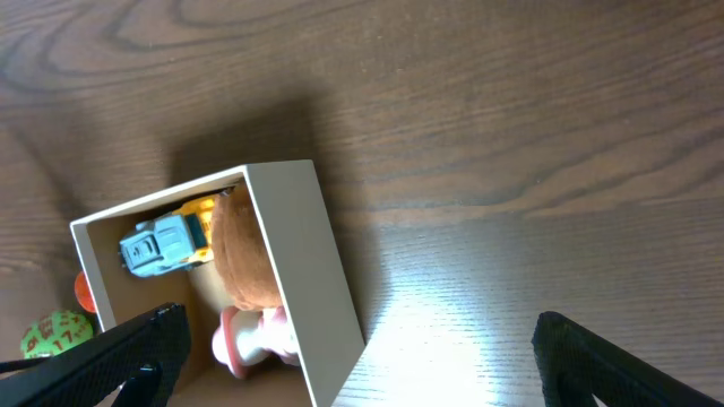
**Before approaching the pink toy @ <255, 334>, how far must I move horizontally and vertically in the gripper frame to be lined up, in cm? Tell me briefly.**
Move the gripper 9.5 centimetres left and 17.5 centimetres down.

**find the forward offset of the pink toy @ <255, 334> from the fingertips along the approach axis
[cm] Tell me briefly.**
Approximately 17.9 centimetres.

